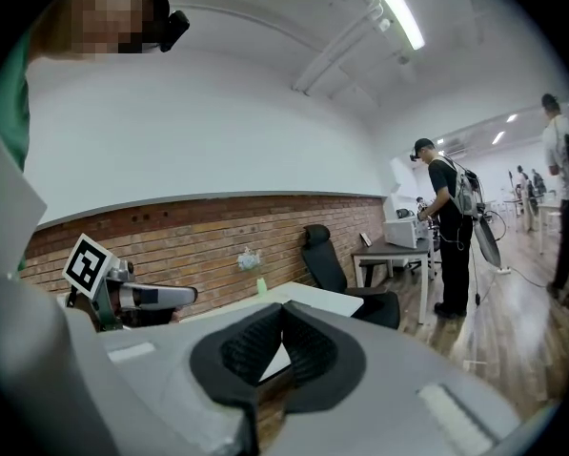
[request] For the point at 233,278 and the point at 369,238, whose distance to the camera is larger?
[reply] the point at 369,238
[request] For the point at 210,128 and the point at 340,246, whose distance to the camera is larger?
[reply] the point at 340,246
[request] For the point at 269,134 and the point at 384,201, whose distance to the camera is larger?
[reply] the point at 384,201
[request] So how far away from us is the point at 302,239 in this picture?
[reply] 1.22 meters
